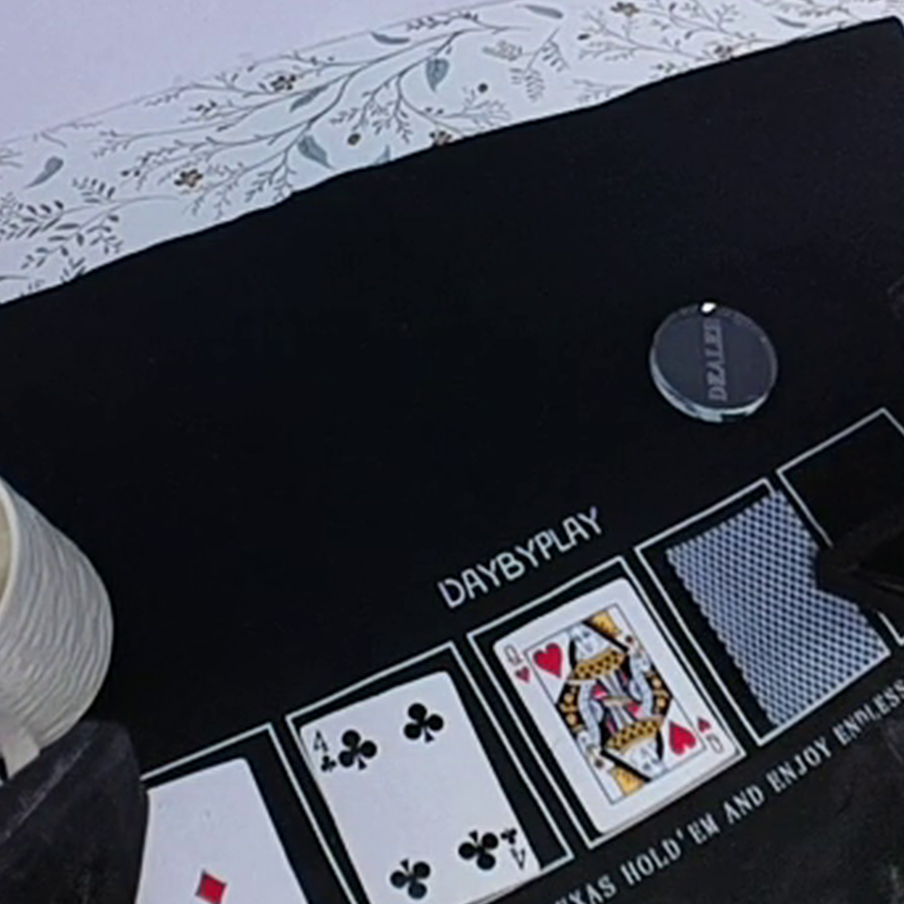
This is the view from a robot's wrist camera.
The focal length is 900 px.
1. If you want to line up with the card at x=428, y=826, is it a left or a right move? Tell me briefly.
Left, that's it.
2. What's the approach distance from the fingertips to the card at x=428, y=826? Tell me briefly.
Estimated 120 millimetres.
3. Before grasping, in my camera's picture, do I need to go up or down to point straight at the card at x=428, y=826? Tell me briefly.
Down, in its own frame.
